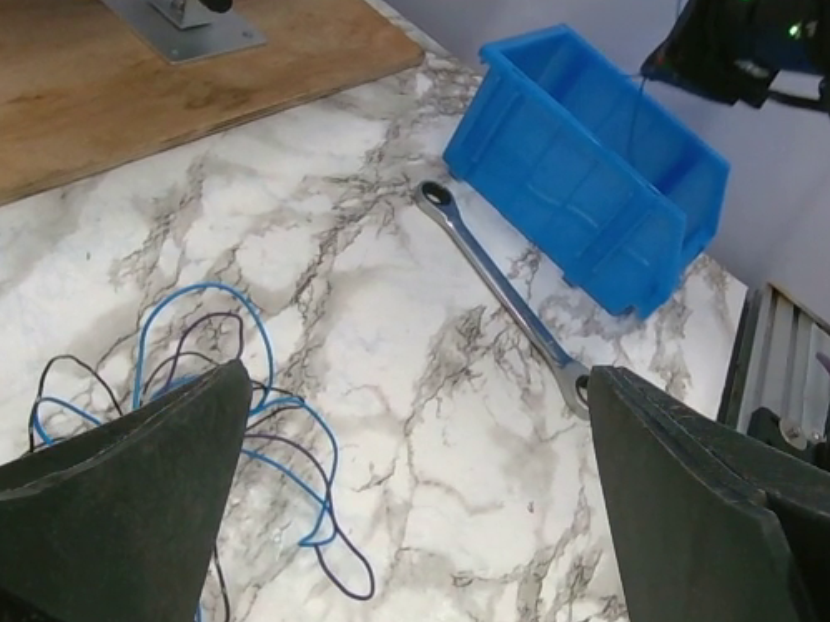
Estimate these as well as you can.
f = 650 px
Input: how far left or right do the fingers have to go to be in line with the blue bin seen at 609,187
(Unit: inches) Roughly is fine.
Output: right by 5
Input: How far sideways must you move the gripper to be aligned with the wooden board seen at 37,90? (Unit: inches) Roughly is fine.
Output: left by 10
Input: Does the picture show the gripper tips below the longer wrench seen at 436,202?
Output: yes
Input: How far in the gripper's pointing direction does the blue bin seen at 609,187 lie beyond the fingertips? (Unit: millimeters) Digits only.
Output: 304
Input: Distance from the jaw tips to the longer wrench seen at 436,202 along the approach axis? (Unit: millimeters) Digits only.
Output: 326
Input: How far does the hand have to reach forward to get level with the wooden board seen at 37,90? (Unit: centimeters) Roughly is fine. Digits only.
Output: 28
